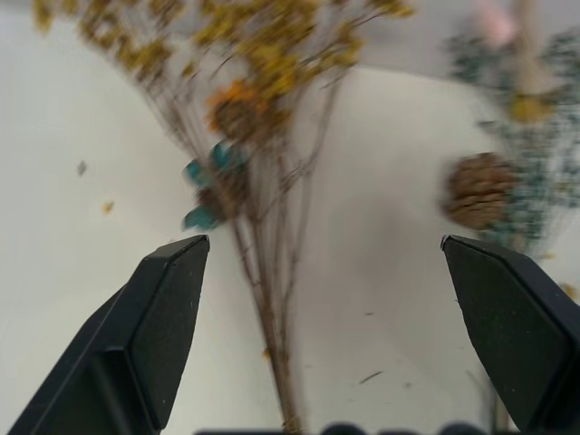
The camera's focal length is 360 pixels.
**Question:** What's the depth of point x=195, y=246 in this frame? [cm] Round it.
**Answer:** 9 cm

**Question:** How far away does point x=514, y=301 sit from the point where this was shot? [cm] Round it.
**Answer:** 7 cm

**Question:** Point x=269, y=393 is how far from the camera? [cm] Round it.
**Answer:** 16 cm

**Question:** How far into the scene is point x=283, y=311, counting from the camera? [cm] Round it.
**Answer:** 17 cm

